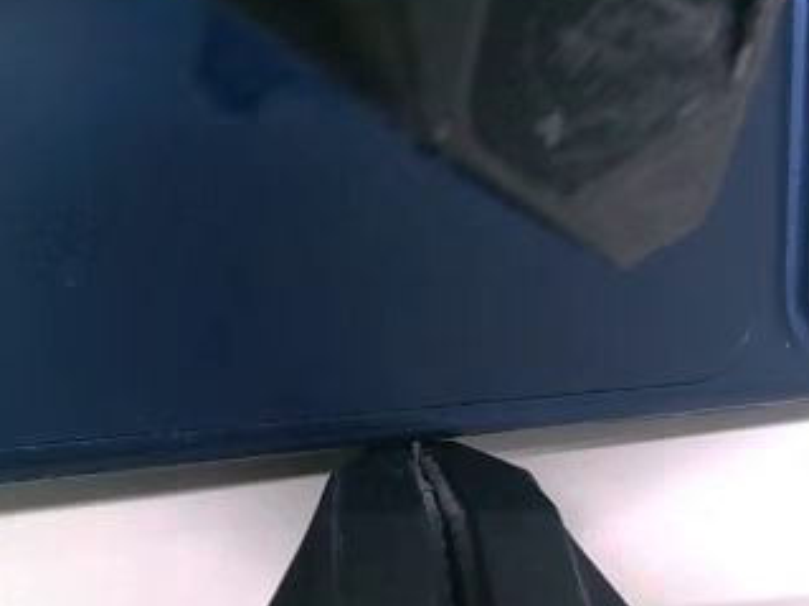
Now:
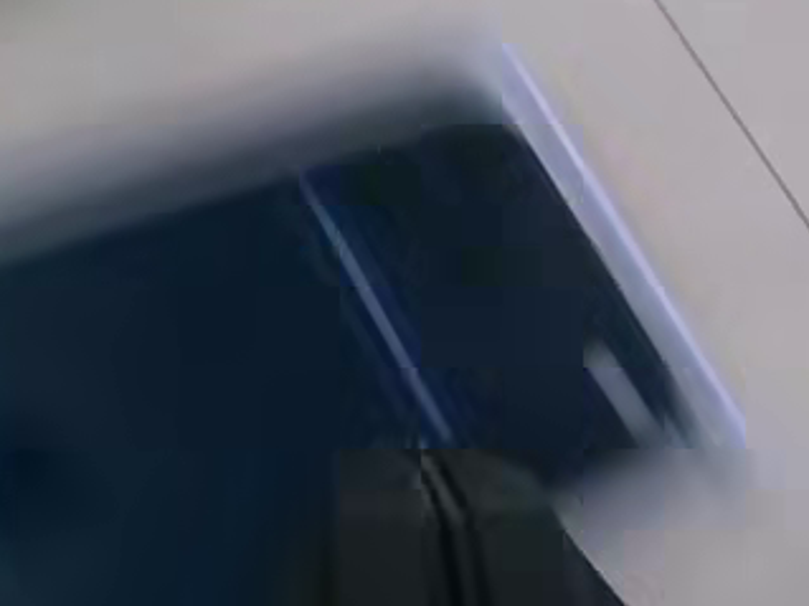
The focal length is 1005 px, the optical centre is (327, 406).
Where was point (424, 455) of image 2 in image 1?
on the gripper
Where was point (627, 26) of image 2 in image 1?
out of view
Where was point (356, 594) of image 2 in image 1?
on the gripper
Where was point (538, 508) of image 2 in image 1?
on the gripper
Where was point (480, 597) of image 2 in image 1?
on the gripper
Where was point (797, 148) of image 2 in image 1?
out of view
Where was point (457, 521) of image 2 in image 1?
on the gripper
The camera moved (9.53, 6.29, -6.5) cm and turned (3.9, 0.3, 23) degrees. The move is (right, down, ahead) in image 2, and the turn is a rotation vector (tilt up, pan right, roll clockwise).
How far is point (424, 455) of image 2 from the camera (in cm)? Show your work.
Same point in image 1: it moves with the camera, so can't triangulate
Depth by eye: about 8.5 cm
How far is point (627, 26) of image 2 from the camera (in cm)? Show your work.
Same point in image 1: out of view, so can't triangulate
Depth by eye: about 23.2 cm
